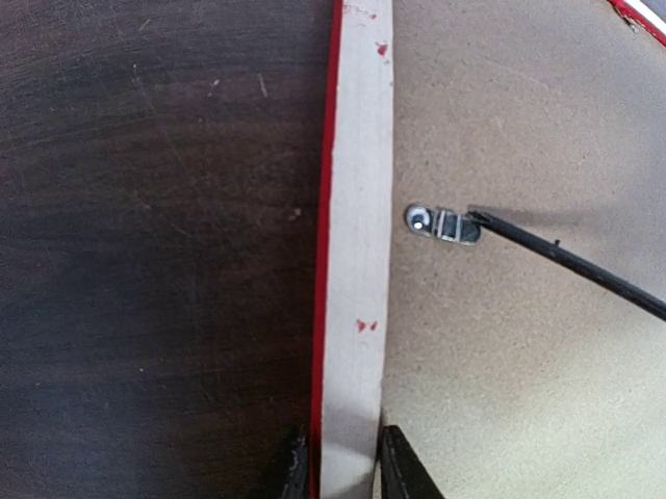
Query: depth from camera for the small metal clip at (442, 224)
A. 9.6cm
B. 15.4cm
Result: A.
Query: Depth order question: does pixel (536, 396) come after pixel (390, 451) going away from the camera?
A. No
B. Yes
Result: B.
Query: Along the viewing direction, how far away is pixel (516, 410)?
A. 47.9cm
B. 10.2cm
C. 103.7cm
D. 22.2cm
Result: B.
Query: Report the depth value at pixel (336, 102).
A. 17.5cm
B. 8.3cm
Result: B.
